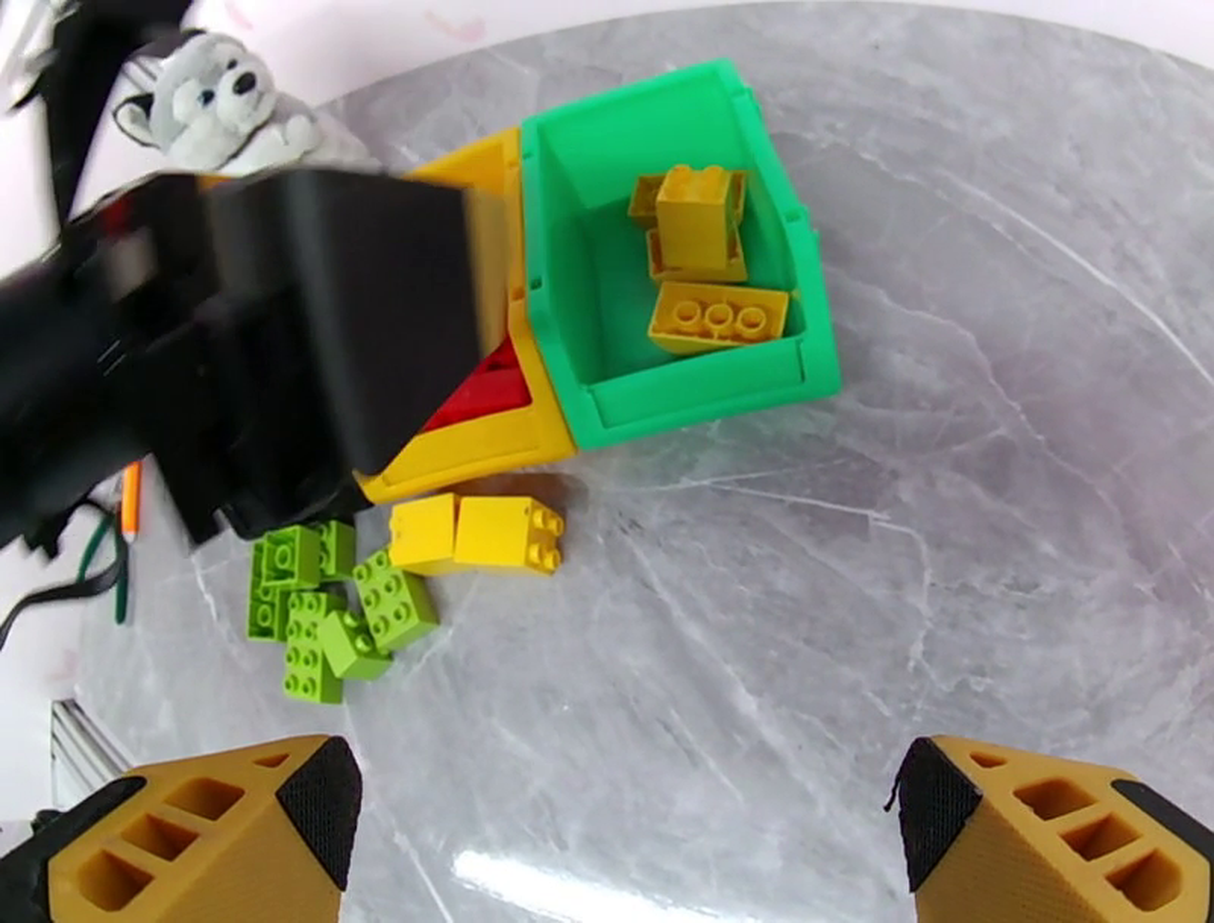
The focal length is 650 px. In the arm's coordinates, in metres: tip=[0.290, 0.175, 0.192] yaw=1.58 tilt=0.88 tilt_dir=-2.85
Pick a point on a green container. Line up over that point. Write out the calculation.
Green container: at (621, 389)
Where the gripper would land: (768, 724)
Offset right in the picture: about -0.049 m
Offset up in the picture: about 0.141 m
Picture right, in the arm's axes = (cos(yaw), sin(yaw)) = (cos(1.58), sin(1.58)) = (-0.009, 1.000)
Picture up, in the arm's axes = (-sin(yaw), cos(yaw)) = (-1.000, -0.009)
Move = offset right * picture right + offset up * picture up = -0.049 * (-0.009, 1.000) + 0.141 * (-1.000, -0.009) = (-0.141, -0.050) m
Goal = tip + move = (0.290, 0.175) + (-0.141, -0.050) = (0.149, 0.125) m
Length of the move = sqrt((-0.141)^2 + (-0.050)^2) = 0.150 m
Already lined up (within 0.02 m)? 0.150 >= 0.02, so no
